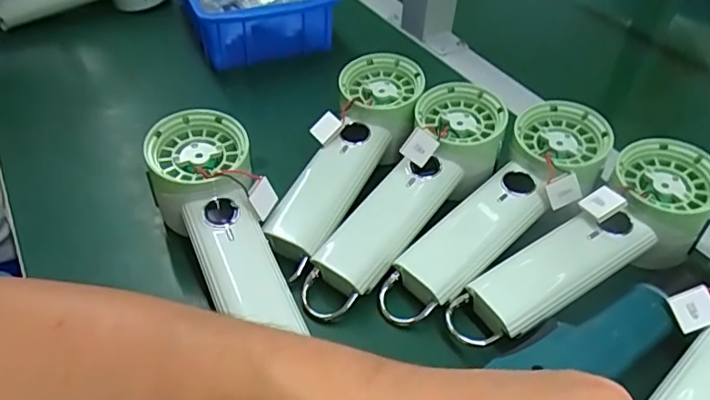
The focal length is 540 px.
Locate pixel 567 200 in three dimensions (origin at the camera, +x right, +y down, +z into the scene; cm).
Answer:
(13.5, 0.0, 34.3)

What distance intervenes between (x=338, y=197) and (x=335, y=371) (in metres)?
0.175

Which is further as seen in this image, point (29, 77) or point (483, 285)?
point (29, 77)

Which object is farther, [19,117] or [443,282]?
[19,117]

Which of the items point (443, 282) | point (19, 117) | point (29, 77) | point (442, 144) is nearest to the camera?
point (443, 282)

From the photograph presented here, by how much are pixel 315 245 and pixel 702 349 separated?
217mm

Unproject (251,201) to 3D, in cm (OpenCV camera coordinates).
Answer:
(-6.2, 0.1, 32.5)

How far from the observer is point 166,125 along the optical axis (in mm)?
341

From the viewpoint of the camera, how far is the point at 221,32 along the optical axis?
1.524ft

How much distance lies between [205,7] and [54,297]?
370 millimetres

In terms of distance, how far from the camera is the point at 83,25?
53.4 cm

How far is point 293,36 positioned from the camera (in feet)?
1.699

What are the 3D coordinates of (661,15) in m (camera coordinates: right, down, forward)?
(0.453, -0.273, 0.803)

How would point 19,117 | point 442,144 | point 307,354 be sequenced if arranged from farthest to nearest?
1. point 19,117
2. point 442,144
3. point 307,354

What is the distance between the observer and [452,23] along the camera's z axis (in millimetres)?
567

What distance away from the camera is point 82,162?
16.54 inches

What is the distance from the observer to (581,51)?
2.479 feet

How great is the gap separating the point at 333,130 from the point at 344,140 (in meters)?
0.010

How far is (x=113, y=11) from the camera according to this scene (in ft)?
1.886

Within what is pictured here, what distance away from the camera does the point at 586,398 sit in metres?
0.160

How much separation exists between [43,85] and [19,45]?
0.352ft

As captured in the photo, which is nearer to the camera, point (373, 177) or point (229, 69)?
point (373, 177)

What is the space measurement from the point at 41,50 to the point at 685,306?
0.578 m
